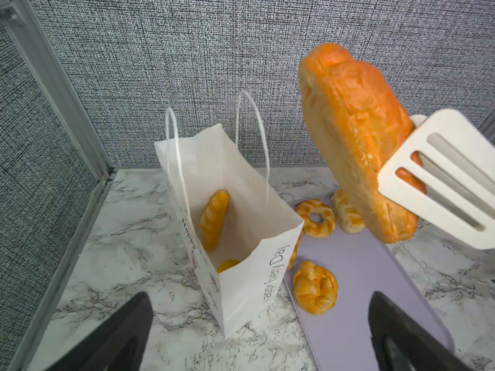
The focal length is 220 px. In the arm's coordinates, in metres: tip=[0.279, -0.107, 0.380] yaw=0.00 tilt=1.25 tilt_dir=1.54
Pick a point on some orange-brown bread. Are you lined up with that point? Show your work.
Orange-brown bread: at (359, 124)
Spot straight below the gripper: below the image
Offset right in the image ~ 0.049 m
Offset up in the image ~ 0.067 m
Image right, in the arm's axes = (cos(yaw), sin(yaw)) = (cos(0.00), sin(0.00)) = (1.000, 0.000)
Image up, in the arm's axes = (-sin(yaw), cos(yaw)) = (0.000, 1.000)
Move = offset right * image right + offset up * image up = 0.049 * (1.000, 0.000) + 0.067 * (0.000, 1.000) = (0.049, 0.067) m
Goal = tip + move = (0.279, -0.107) + (0.049, 0.067) = (0.328, -0.040) m
Distance to move = sqrt(0.049**2 + 0.067**2) = 0.083 m
Lined up (within 0.02 m)? 0.083 >= 0.02, so no
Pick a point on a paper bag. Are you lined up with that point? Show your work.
Paper bag: at (203, 162)
Spot straight below the gripper: below the image
Offset right in the image ~ -0.077 m
Offset up in the image ~ 0.260 m
Image right, in the arm's axes = (cos(yaw), sin(yaw)) = (cos(0.00), sin(0.00)) = (1.000, 0.000)
Image up, in the arm's axes = (-sin(yaw), cos(yaw)) = (0.000, 1.000)
Move = offset right * image right + offset up * image up = -0.077 * (1.000, 0.000) + 0.260 * (0.000, 1.000) = (-0.077, 0.260) m
Goal = tip + move = (0.279, -0.107) + (-0.077, 0.260) = (0.202, 0.153) m
Distance to move = sqrt((-0.077)**2 + 0.260**2) = 0.271 m
Lined up (within 0.02 m)? 0.271 >= 0.02, so no
